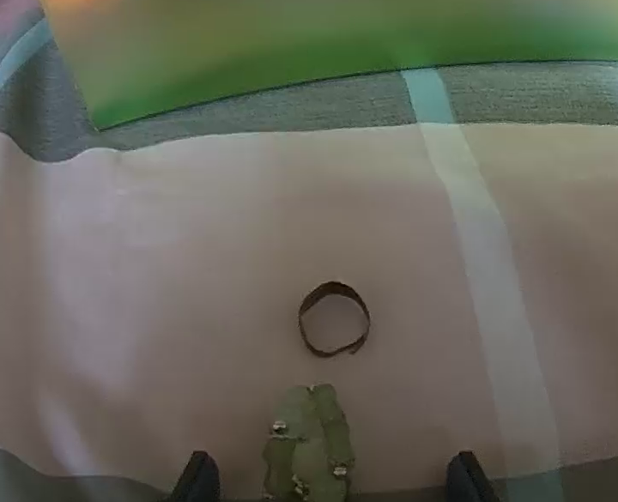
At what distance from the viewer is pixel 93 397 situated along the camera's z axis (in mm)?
136

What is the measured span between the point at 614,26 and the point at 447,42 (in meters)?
0.087

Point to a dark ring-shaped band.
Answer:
(335,318)

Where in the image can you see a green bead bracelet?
(312,469)

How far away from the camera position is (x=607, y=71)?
0.218m

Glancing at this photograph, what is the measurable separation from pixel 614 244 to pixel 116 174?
0.181 metres

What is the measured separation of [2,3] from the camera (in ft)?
1.084

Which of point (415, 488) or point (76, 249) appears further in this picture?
point (76, 249)

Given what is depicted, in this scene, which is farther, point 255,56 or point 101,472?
point 255,56

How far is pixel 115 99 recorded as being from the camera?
20.1 centimetres

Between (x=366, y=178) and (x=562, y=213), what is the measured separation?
0.225ft

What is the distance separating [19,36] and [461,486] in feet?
1.125

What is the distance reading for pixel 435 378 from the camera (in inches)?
5.29

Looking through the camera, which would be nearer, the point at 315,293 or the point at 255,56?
the point at 315,293

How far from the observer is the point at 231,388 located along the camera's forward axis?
137mm

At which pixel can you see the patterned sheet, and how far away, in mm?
[69, 263], 168 mm

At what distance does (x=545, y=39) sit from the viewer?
210mm

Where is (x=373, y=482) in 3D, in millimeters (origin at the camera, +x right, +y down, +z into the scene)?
(16, 56, 119)

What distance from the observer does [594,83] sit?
21.1 cm

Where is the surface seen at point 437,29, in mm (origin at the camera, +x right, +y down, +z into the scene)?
(52, -93, 202)
